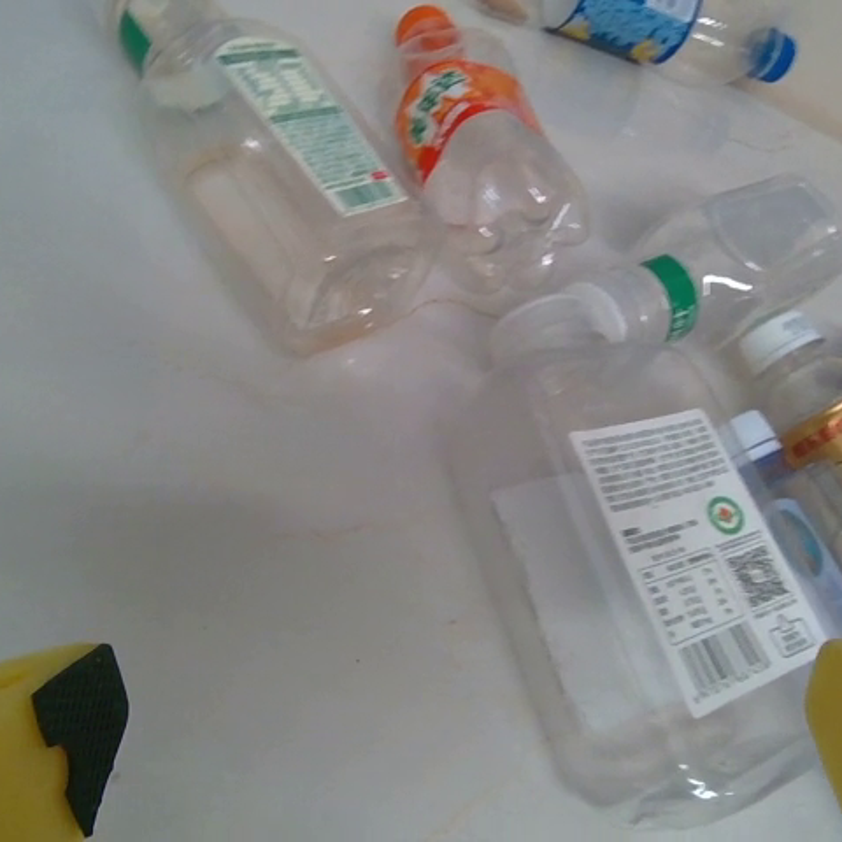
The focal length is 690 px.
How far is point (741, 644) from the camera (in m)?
0.19
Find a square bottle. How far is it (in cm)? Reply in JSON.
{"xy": [662, 579], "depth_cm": 19.5}
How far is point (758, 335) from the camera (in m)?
0.30
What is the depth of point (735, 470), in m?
0.22
